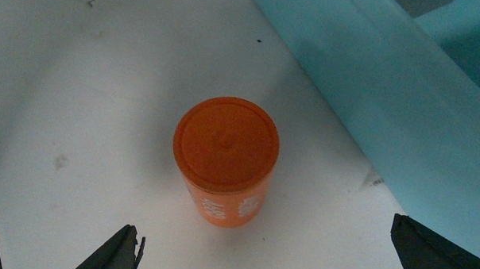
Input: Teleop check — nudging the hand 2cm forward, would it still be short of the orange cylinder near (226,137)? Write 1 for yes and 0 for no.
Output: 1
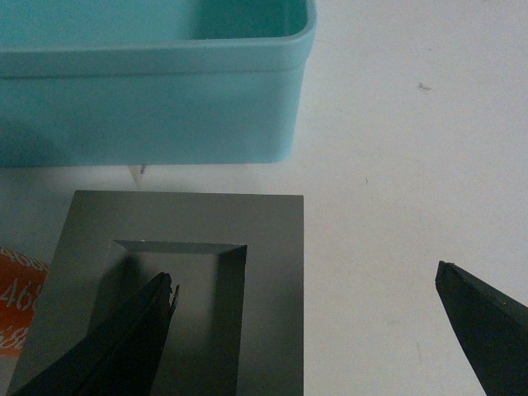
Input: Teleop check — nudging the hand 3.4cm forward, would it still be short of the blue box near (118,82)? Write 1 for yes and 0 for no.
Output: 1
